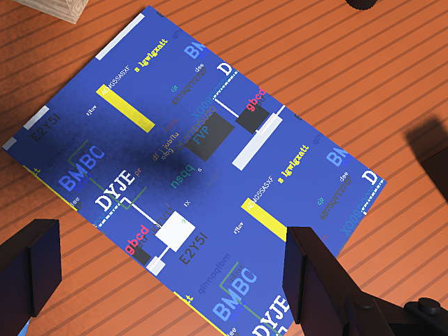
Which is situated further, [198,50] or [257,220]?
[198,50]

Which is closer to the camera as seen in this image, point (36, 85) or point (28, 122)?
point (28, 122)

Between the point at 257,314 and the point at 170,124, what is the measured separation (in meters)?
0.128

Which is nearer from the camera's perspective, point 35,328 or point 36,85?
point 35,328

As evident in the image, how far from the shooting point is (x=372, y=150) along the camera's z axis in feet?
0.965

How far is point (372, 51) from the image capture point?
0.317 metres

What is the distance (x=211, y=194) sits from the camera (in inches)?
10.13

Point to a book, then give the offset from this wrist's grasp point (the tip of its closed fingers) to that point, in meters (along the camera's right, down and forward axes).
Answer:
[194, 172], offset (0.000, -0.028, 0.111)

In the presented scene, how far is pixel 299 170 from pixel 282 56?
0.093 meters

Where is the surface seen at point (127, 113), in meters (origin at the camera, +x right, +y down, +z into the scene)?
(-0.062, -0.036, 0.266)

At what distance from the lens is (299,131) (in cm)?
27.6

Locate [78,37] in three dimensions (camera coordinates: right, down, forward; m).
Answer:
(-0.105, -0.093, 0.294)

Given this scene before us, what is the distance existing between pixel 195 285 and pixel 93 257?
66 millimetres

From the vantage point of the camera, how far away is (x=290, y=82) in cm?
30.2

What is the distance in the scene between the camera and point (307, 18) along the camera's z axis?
1.047ft

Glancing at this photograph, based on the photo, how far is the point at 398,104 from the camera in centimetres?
30.7

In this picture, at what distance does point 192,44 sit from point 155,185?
103mm

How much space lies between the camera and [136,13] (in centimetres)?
30.5
